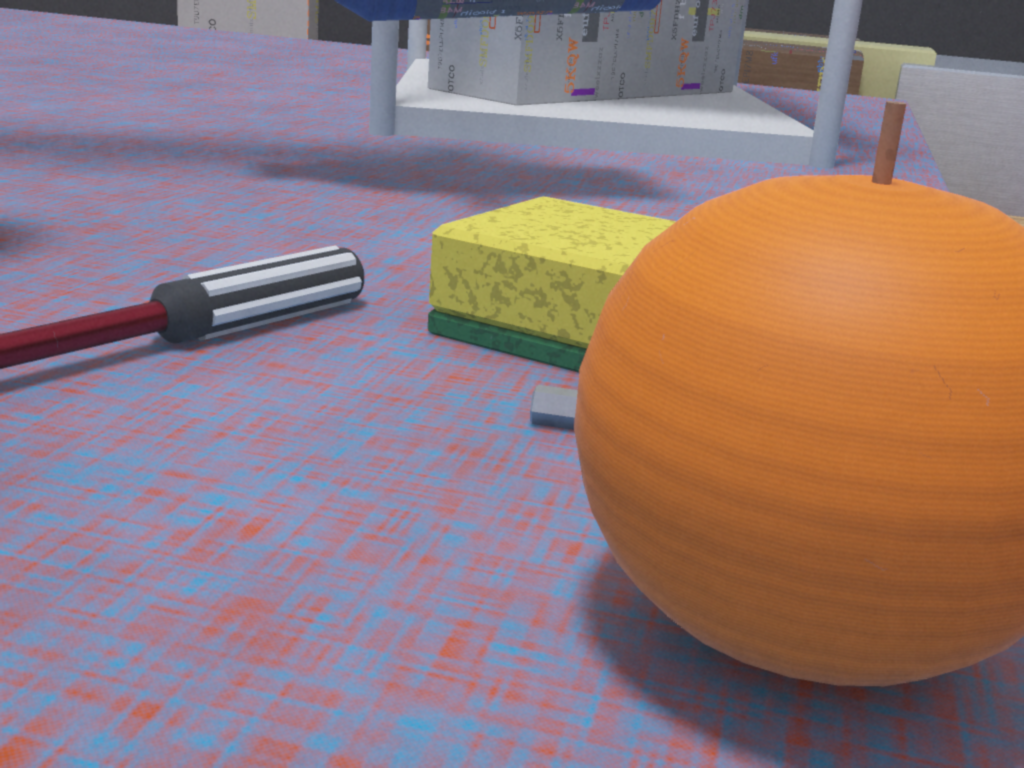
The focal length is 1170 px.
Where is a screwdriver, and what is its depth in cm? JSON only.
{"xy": [204, 305], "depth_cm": 26.6}
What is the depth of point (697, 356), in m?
0.136
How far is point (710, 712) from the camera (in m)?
0.153
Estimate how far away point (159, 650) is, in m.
0.156
